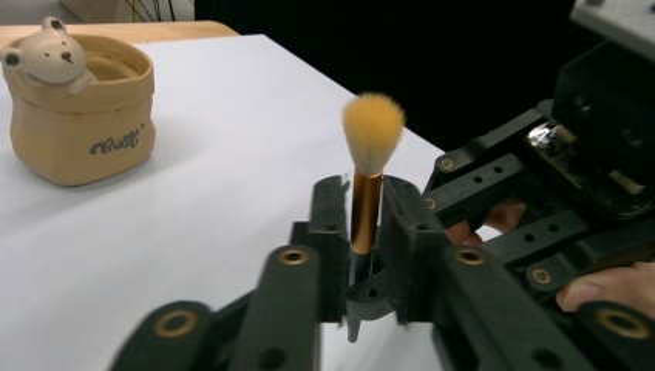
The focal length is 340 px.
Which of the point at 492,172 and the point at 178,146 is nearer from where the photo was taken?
the point at 492,172

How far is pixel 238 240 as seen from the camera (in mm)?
242

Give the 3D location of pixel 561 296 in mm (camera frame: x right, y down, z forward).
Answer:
(82, 39, 116)

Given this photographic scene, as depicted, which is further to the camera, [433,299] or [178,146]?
[178,146]

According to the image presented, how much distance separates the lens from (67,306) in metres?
0.175

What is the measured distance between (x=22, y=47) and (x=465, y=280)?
0.730 feet

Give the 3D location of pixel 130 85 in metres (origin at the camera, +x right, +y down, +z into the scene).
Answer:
(-0.125, -0.064, 0.212)

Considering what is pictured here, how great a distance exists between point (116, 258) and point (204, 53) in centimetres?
32.3

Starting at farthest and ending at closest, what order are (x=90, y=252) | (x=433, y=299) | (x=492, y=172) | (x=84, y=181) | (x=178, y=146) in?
(x=178, y=146) > (x=84, y=181) > (x=90, y=252) > (x=492, y=172) > (x=433, y=299)

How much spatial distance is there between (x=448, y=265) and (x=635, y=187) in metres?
0.103

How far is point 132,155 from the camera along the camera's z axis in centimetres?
24.3

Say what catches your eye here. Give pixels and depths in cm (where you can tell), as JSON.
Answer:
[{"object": "makeup brush", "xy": [371, 130]}, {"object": "pot", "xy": [79, 108], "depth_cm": 19.6}]

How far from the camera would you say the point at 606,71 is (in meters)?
0.116

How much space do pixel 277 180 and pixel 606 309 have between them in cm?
26.3

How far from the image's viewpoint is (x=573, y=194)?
130 millimetres

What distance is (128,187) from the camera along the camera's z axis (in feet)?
0.797

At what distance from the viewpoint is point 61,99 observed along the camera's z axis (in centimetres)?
18.8

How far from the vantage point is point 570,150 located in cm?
13.8
